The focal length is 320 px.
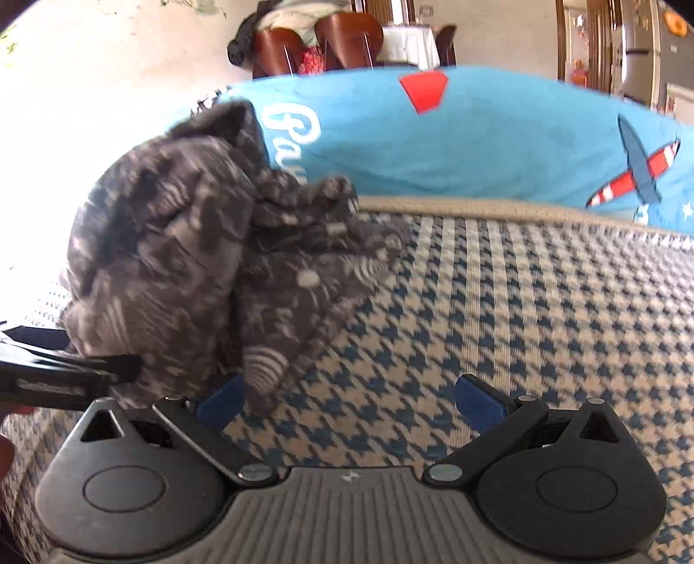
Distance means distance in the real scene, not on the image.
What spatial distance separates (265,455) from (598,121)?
50.1cm

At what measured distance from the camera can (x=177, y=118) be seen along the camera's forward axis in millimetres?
412

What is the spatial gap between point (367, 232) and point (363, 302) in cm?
7.7

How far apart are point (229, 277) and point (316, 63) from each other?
68.67 inches

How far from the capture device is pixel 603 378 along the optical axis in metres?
0.18

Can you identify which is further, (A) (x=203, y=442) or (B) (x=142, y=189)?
(B) (x=142, y=189)

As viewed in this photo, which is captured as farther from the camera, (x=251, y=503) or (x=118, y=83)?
(x=118, y=83)

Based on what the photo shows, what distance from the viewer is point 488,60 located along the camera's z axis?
8.801 ft

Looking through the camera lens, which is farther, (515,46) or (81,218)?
(515,46)

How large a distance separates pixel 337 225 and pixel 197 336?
6.01 inches

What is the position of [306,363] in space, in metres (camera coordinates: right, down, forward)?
(-0.031, 0.045, 0.231)

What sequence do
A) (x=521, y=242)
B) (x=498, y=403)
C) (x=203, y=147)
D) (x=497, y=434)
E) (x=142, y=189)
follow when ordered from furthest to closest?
1. (x=521, y=242)
2. (x=142, y=189)
3. (x=203, y=147)
4. (x=498, y=403)
5. (x=497, y=434)

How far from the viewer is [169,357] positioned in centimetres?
18.3

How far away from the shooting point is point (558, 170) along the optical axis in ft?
1.03

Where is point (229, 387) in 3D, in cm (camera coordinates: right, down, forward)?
(-4.4, 3.2, 11.1)

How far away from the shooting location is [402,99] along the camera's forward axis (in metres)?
0.33

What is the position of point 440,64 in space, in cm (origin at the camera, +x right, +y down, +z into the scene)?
(55.4, -144.2, 152.6)

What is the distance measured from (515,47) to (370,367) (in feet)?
13.53

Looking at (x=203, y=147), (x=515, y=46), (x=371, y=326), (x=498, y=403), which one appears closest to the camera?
(x=498, y=403)

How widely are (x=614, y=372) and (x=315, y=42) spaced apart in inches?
73.90

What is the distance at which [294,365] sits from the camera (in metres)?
0.23

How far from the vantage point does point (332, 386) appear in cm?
22.1

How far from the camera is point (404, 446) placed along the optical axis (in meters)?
0.18
